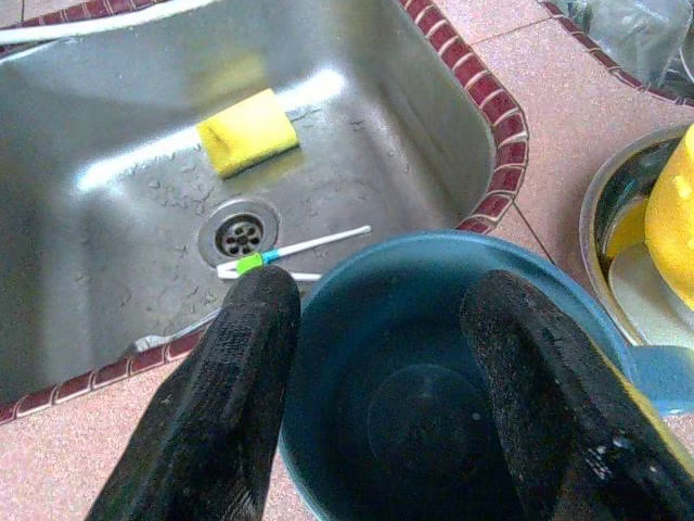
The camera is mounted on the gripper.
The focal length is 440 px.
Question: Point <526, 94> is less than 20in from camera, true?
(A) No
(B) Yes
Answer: B

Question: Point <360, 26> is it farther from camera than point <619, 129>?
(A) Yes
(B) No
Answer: A

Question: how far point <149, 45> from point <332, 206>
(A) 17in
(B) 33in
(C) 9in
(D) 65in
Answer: C

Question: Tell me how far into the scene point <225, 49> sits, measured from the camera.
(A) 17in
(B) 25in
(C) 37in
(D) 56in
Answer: A

